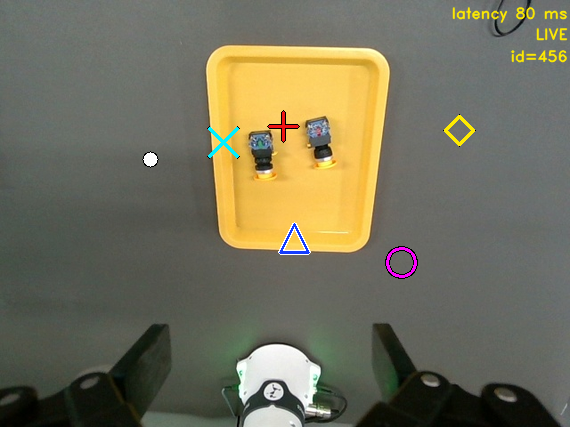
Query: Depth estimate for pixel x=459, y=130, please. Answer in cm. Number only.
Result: 54.8
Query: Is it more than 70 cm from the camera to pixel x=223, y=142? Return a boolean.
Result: False
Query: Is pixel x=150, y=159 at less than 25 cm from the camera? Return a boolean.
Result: False
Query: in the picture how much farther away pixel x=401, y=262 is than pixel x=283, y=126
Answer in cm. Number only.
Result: 9.9
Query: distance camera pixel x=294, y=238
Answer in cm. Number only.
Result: 63.0
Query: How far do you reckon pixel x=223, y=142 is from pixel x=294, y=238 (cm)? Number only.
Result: 21.2
